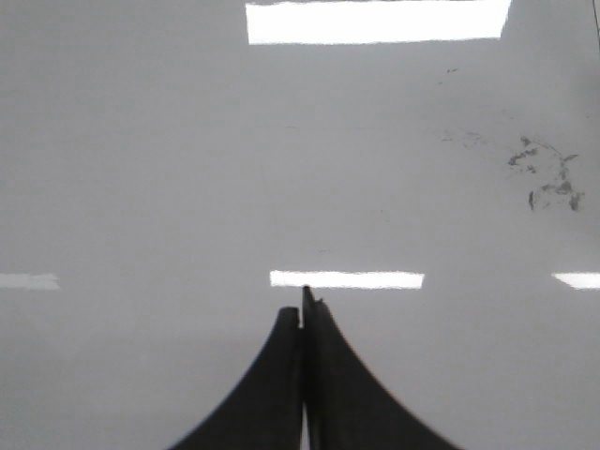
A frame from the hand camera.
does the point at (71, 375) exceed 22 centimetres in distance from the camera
yes
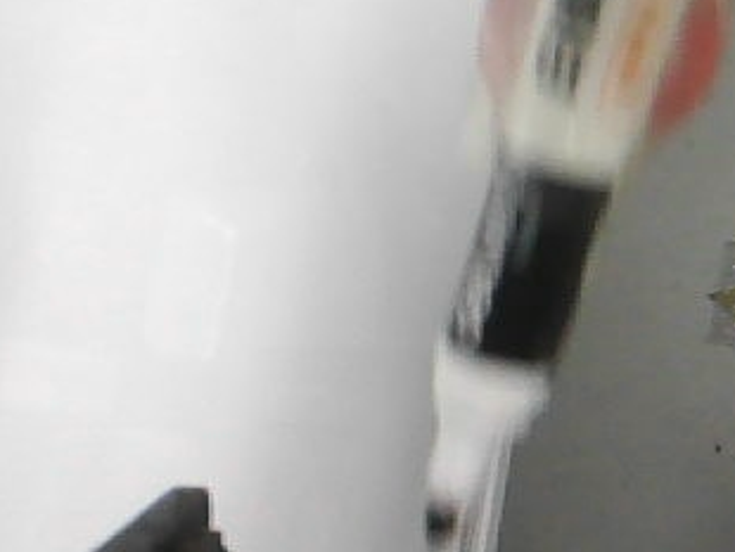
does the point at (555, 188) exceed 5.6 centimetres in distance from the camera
yes
